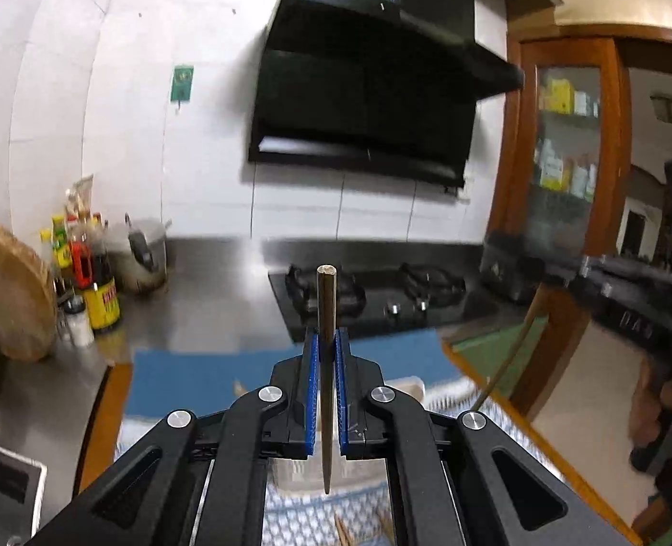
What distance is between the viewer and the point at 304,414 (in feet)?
0.252

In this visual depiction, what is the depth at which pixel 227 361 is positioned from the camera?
53.1 centimetres

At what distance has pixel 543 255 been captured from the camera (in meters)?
0.156

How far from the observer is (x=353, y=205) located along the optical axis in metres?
1.116

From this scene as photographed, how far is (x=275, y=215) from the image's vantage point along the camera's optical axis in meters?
1.024

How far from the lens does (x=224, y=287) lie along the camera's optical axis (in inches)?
34.78

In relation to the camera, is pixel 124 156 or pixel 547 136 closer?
pixel 124 156

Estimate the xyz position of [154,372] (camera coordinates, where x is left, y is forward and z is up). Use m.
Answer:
(0.339, 0.458, -0.191)

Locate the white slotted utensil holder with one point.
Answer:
(409, 385)

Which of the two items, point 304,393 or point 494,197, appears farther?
point 494,197

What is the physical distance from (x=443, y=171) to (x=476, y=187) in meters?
0.294

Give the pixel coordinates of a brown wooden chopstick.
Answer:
(325,315)

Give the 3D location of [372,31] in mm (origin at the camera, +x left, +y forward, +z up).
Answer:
(-110, 623, 675)

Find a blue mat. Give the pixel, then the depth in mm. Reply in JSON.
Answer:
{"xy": [190, 377], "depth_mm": 473}

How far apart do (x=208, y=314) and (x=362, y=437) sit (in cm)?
75.0

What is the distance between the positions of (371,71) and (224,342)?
95.2cm

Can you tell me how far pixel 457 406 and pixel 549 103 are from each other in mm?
1423

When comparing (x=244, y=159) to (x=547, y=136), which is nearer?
(x=244, y=159)

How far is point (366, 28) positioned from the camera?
0.605 metres

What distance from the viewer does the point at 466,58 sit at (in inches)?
27.27
